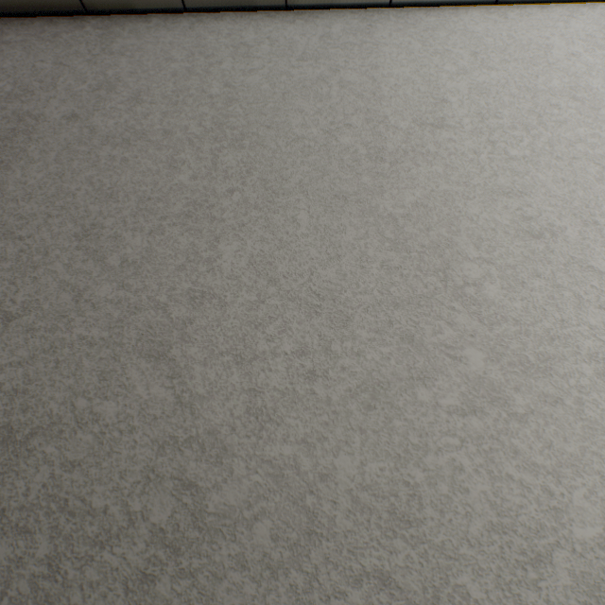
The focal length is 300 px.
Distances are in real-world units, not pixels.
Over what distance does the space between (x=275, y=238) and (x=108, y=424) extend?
0.73 metres

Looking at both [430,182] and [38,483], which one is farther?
[430,182]

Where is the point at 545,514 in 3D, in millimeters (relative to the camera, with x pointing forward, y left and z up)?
(716, -576, -502)

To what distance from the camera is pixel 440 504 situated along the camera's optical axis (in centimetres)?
73

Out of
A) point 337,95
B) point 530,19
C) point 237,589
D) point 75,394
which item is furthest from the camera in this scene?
point 530,19

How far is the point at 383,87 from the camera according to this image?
127 cm

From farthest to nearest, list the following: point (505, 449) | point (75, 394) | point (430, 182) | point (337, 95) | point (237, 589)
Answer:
point (337, 95), point (430, 182), point (75, 394), point (505, 449), point (237, 589)

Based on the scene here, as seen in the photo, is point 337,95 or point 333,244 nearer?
point 333,244

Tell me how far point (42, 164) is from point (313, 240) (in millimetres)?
1108

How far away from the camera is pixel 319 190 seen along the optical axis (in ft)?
3.56

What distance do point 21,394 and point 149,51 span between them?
1.54m

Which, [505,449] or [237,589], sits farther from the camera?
[505,449]

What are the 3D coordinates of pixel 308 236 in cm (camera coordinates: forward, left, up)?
(102, -2, 22)

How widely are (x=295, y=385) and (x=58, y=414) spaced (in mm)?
658

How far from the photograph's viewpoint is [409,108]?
48.1 inches

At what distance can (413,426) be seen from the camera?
0.79m

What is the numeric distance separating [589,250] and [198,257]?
1257 mm

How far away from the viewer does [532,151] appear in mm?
1119

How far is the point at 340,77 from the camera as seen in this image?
1301 millimetres

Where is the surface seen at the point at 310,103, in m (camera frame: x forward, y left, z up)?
(1.25, -0.03, 0.82)

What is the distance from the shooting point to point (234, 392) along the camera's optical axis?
2.76 feet

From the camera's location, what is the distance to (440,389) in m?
0.83

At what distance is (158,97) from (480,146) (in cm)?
133
